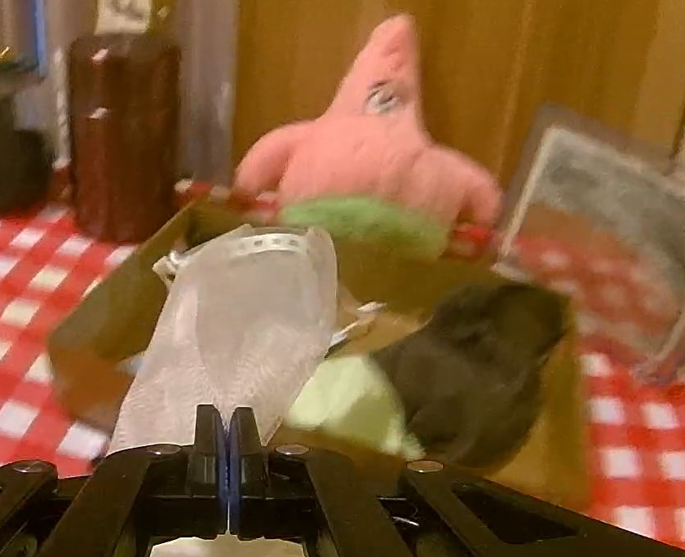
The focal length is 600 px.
When you look at this photo, can you tell me which of the two, point (122, 221) or point (524, 302), is positioned farther away from the camera that took it? point (122, 221)
What's the camera's distance to point (650, 34) in cm? Just the number. 54.7
At what distance from the camera does point (1, 192) appear in cm? Just the number. 56.8
Tell me the distance between the camera and point (115, 161). In cm, please. Just the number. 53.4
From the camera's point of view, is point (441, 6) more than 40 cm away? Write 1 for yes and 0 for no. 1
Is point (130, 319) in excess of 90 cm from the lens? Write 1 for yes and 0 for no. 0
